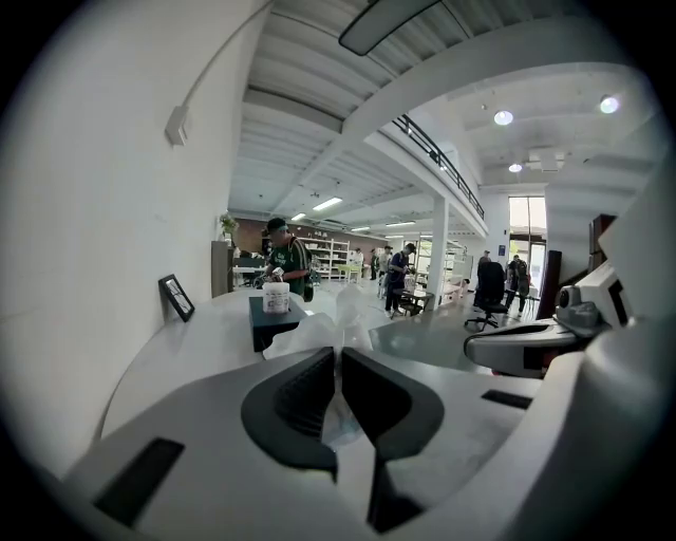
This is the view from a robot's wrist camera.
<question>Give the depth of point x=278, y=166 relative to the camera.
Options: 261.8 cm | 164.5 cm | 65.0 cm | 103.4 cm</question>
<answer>261.8 cm</answer>
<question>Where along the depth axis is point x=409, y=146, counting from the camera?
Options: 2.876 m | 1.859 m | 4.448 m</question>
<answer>1.859 m</answer>
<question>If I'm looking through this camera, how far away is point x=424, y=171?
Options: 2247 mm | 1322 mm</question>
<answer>2247 mm</answer>
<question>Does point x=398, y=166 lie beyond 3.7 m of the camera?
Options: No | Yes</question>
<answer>No</answer>
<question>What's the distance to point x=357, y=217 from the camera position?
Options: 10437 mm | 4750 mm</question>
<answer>4750 mm</answer>
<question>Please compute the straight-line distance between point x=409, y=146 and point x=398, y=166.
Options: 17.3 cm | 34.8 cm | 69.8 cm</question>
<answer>34.8 cm</answer>
